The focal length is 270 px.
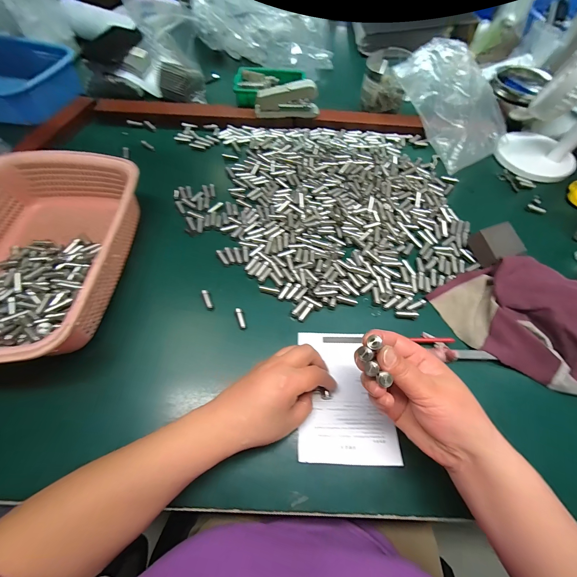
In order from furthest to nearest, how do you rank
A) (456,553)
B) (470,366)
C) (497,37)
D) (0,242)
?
(497,37) → (456,553) → (0,242) → (470,366)

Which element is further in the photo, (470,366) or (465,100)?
(465,100)

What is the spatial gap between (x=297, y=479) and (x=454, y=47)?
2.451 ft

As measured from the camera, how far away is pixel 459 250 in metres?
0.414

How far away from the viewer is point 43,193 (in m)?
0.431

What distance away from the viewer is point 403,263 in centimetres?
39.8

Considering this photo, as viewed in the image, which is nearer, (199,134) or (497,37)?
(199,134)

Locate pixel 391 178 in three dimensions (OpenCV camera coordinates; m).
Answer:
(0.184, -0.196, 0.484)

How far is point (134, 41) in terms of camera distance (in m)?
0.659

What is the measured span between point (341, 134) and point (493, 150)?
0.996 feet

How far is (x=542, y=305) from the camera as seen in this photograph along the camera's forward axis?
33.1cm

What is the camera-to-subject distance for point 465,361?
0.330m

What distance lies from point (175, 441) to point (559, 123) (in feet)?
2.897

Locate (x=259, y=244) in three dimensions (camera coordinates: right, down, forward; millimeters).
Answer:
(-44, -65, 408)

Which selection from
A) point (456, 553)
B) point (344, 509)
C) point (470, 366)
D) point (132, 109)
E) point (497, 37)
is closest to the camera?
point (344, 509)

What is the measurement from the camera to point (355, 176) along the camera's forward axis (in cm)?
49.0

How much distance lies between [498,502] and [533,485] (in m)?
0.030

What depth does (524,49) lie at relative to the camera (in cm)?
65.3

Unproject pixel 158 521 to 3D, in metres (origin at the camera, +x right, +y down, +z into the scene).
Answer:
(-0.211, 0.379, 0.440)

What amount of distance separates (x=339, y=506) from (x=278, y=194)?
42.9 centimetres

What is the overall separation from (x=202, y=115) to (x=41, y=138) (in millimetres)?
305

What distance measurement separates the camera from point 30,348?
0.820ft

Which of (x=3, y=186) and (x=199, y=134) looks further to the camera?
(x=199, y=134)
